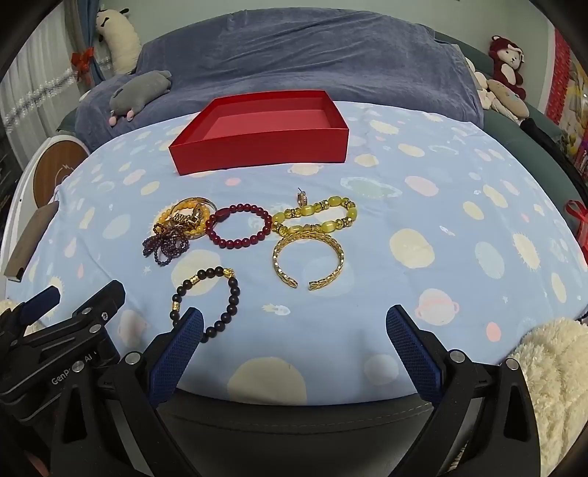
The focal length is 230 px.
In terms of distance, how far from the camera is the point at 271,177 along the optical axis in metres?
0.269

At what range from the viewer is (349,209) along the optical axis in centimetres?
22.3

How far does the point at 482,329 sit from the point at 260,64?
1.392 metres

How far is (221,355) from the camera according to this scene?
5.62 inches

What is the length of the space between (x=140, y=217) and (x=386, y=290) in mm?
288

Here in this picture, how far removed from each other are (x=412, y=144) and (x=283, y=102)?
0.275 metres

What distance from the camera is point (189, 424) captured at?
0.347 feet

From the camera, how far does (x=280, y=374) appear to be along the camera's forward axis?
0.441 feet

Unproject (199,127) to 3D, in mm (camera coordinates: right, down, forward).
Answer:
(-170, -213, 339)

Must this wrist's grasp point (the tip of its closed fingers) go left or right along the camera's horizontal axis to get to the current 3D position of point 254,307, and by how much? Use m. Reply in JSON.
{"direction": "left", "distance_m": 0.031}

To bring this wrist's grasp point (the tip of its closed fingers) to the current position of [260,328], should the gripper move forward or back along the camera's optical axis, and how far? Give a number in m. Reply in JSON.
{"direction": "forward", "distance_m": 0.027}

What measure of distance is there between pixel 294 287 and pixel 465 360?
13.3cm

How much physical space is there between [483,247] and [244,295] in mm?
251

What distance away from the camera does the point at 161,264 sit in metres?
0.193

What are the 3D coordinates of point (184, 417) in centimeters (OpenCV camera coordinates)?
(-7.6, 11.6, 11.0)

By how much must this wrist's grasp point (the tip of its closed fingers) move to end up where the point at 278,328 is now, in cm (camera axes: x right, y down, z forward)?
(-1.3, 2.2, 2.6)

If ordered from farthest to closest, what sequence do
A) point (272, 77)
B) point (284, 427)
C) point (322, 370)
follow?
point (272, 77)
point (322, 370)
point (284, 427)

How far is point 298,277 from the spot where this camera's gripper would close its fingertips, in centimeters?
5.4

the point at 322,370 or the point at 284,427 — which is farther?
the point at 322,370

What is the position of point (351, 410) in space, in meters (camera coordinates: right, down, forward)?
(0.036, 0.105, 0.116)

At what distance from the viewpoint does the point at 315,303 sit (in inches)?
6.56

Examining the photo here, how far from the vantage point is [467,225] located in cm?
20.9

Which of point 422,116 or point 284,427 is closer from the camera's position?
point 284,427

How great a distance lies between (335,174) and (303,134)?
0.207 feet

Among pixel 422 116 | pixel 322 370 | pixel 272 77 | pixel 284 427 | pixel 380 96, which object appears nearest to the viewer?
pixel 284 427

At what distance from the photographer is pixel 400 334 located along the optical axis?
3.78 inches

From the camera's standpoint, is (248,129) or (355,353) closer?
(355,353)
